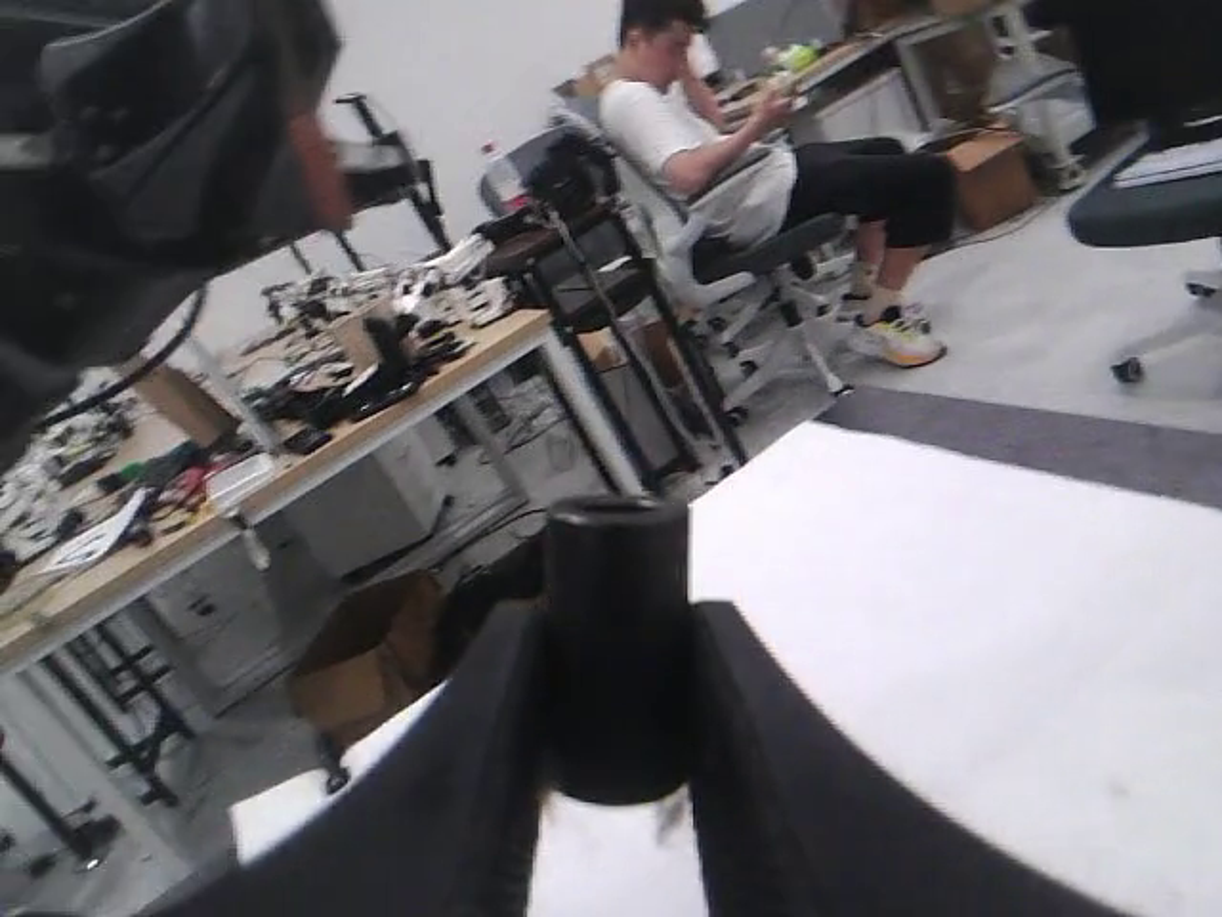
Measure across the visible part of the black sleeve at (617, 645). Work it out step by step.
Physical size ~ 3.5 cm
Endpoints: (615, 495), (621, 804)
Apparent size = sqrt((621 - 615)**2 + (804 - 495)**2) = 309 px
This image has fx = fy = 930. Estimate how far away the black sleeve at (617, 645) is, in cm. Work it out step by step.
Depth = focal length * physical size / apparent size = 930 * 3.5 / 309 = 10.5 cm
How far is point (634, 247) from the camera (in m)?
2.318
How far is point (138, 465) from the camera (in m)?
2.381
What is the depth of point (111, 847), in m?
2.481
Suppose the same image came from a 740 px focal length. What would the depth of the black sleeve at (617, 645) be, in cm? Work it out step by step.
Depth = focal length * physical size / apparent size = 740 * 3.5 / 309 = 8.4 cm
